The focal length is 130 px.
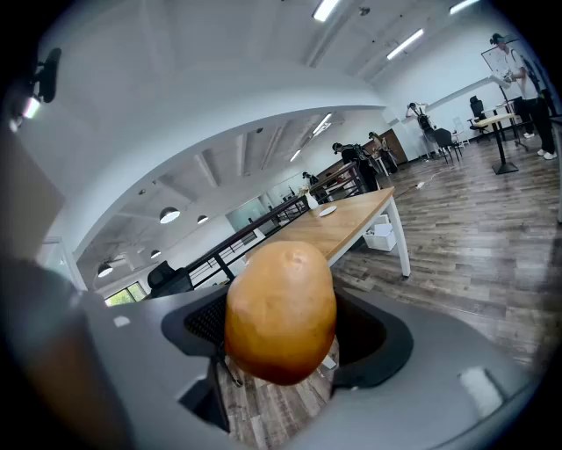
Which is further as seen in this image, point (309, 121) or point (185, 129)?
point (309, 121)

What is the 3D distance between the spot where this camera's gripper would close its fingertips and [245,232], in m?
1.432

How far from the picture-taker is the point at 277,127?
168.16 inches

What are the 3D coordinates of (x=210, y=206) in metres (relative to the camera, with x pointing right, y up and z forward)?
(-3.529, 0.810, 5.999)

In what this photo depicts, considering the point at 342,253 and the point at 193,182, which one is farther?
the point at 193,182

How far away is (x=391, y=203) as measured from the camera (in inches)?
28.36

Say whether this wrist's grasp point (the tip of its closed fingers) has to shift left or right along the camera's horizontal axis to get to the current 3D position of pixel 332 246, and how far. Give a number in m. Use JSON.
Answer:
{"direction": "right", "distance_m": 0.225}

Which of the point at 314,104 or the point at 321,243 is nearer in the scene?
the point at 321,243

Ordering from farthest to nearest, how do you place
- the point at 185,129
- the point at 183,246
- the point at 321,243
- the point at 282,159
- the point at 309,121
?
1. the point at 282,159
2. the point at 183,246
3. the point at 309,121
4. the point at 185,129
5. the point at 321,243

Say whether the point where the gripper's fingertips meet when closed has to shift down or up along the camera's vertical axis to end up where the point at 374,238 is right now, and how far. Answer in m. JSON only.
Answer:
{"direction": "down", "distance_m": 0.132}

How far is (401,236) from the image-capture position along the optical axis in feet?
2.544

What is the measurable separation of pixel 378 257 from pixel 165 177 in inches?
219.03

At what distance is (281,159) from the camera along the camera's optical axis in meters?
6.748

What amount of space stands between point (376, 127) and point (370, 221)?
17.287 feet

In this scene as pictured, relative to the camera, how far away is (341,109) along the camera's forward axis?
2.206 m

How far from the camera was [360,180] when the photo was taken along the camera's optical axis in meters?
2.178

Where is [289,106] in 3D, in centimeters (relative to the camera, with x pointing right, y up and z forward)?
(10.7, 182.0, 169.2)

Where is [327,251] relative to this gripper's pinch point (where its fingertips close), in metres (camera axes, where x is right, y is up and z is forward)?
(0.199, -0.070, 0.432)

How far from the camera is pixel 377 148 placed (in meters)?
3.480

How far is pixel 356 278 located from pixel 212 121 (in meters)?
2.502

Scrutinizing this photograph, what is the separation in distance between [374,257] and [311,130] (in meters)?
5.678

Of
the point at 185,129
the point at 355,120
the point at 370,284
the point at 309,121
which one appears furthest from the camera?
the point at 309,121

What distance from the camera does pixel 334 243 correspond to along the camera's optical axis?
57.4cm

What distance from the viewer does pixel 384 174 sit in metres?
3.825

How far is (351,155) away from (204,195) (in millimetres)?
6310

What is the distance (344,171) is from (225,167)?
5.068 meters

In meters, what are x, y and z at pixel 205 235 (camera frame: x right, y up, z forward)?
(-3.791, -0.653, 5.945)
